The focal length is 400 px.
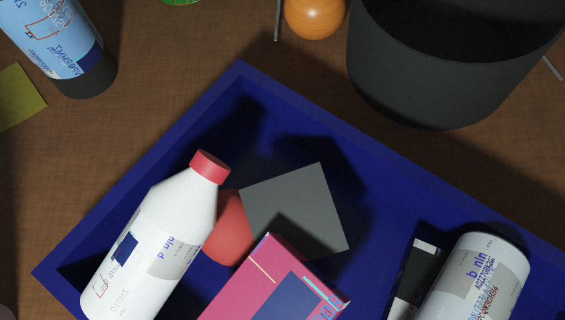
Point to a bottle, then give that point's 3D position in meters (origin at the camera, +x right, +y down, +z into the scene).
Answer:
[157,244], at (-0.088, 0.060, 0.286)

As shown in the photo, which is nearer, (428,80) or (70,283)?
(70,283)

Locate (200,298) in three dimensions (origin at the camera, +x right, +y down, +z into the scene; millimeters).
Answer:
(-77, 129, 375)

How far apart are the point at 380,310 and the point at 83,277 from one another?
0.878ft

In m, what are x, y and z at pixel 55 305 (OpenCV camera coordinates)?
(-0.215, 0.137, 0.382)

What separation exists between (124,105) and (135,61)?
0.06m

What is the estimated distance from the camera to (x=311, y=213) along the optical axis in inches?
12.74

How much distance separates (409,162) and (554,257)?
12.7 cm

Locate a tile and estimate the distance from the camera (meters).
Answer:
[296,212], 0.326 meters

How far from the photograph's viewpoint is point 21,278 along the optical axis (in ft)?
1.29

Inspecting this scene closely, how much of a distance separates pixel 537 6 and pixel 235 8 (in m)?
0.35

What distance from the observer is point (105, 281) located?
29.2 centimetres

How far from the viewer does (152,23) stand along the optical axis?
52.8cm

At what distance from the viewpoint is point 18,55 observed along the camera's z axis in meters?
0.52

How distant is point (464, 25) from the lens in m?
0.50

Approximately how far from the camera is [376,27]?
0.36 metres

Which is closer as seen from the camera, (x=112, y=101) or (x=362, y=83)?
(x=362, y=83)

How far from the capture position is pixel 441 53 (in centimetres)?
48.0

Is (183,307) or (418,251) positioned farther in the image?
(183,307)
